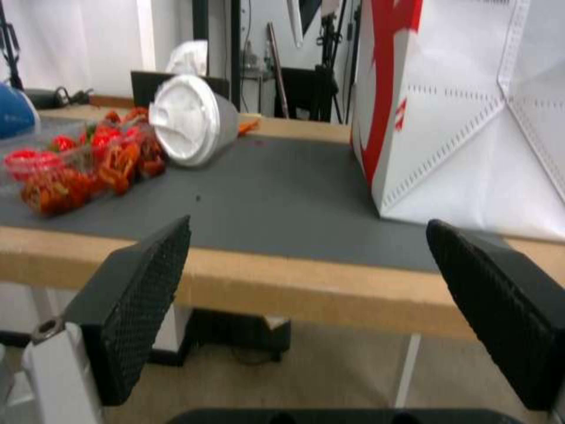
Straight-line distance, the spot at (489, 320) to the takeout bag located at (471, 118) in cm? Round it. Reply in plain English.
Around 22 centimetres.
How much depth separates the spot at (489, 320) from the spot at (304, 181) in cm? Round it. Reply in plain English.
My estimate is 29 centimetres.
Looking at this photo, is the takeout bag located at (471, 118) farther from the camera than the spot at (329, 362)? Write 1 for yes and 0 for no.
0
